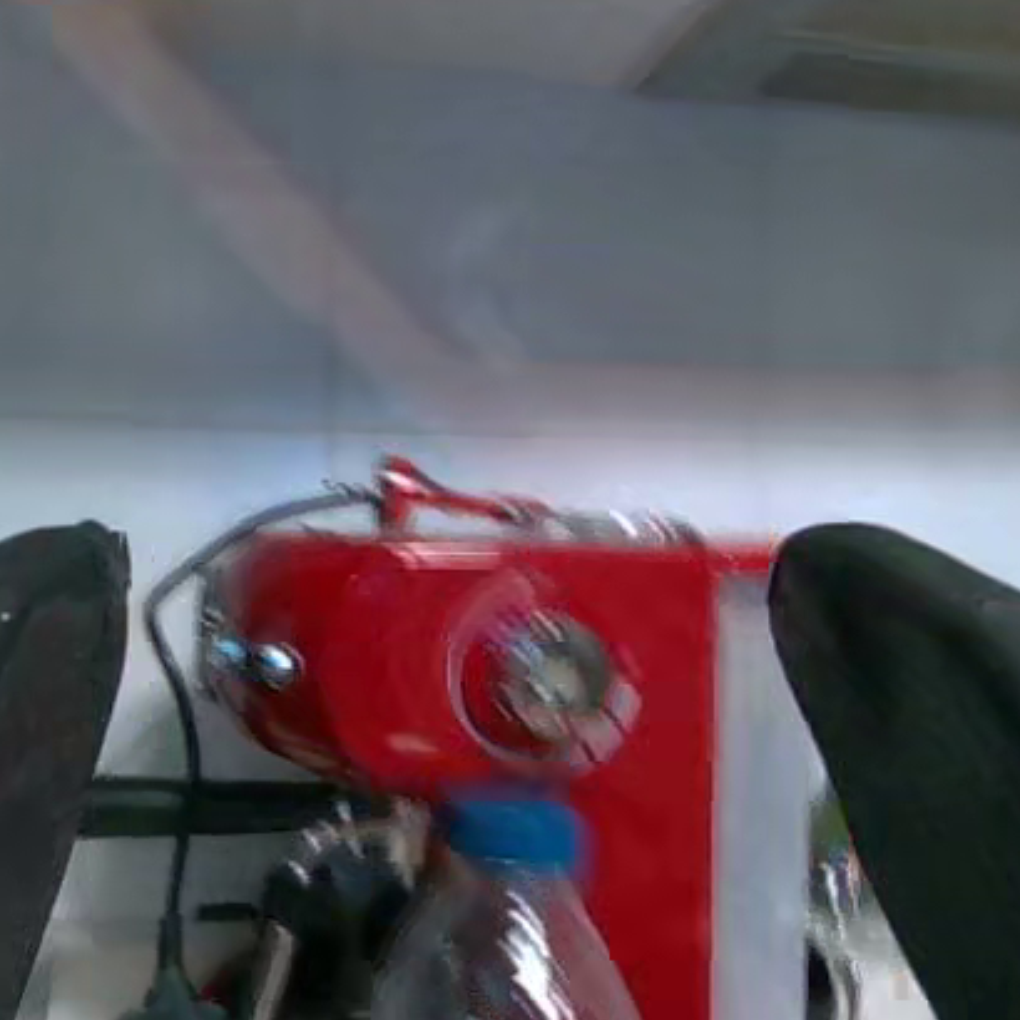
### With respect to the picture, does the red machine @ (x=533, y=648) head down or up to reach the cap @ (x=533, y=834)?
Down

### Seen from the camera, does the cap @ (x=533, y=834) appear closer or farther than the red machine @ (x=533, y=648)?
Closer

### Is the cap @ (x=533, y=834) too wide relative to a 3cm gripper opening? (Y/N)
N

